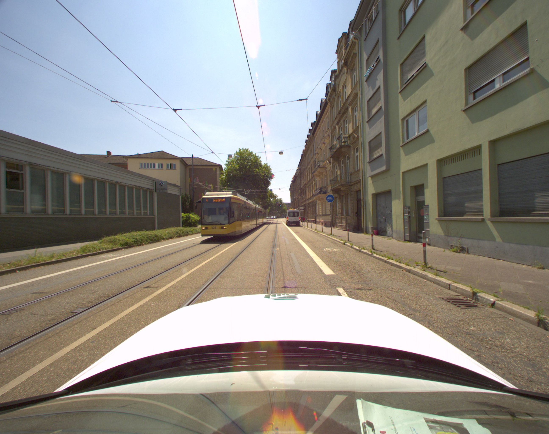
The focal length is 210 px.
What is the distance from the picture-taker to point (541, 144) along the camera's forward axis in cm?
512

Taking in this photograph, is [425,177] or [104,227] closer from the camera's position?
[425,177]

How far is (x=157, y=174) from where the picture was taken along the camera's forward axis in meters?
42.2

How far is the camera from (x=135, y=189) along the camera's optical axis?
19857 millimetres

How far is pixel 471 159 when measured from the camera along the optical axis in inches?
276

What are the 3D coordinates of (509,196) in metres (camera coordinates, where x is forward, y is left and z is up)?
(5.91, -6.66, 0.55)

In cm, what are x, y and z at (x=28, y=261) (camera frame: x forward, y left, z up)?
(751, 914, -166)

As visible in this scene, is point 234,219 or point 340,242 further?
point 234,219

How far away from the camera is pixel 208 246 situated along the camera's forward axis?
35.6 feet

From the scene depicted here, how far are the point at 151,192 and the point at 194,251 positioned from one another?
16665 mm

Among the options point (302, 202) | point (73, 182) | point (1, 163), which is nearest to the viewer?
point (1, 163)

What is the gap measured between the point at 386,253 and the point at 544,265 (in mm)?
3629

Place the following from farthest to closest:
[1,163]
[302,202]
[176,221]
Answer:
[302,202] > [176,221] > [1,163]

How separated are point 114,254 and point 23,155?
819 cm

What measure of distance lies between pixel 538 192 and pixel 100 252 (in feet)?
51.3

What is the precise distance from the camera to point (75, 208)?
1385cm

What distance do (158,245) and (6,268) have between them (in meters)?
5.92

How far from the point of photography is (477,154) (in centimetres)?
681

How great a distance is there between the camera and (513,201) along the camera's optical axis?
5819mm

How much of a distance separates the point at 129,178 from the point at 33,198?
766 cm

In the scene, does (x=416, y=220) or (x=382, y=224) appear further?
(x=382, y=224)

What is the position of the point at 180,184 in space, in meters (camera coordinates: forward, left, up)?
(44.26, 20.99, 6.57)

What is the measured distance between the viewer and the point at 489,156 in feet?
20.7
